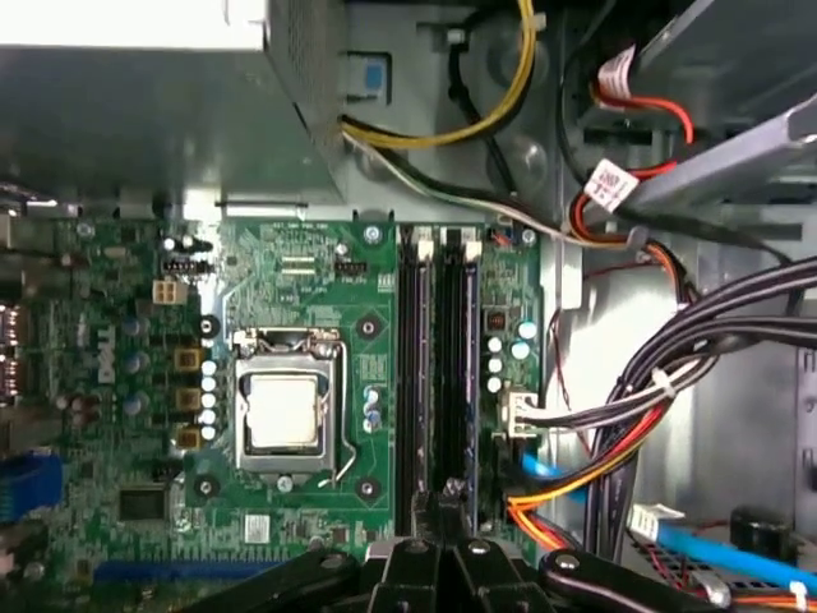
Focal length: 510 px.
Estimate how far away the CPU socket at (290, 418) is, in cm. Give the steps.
Physical size ~ 6.7 cm
Edges: (290, 328), (290, 474)
Apparent size = 474 - 328 = 146 px
Distance = focal length * physical size / apparent size = 510 * 6.7 / 146 = 23.4 cm
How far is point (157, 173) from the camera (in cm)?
18.6
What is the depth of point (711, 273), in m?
0.25
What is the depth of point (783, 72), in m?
0.18
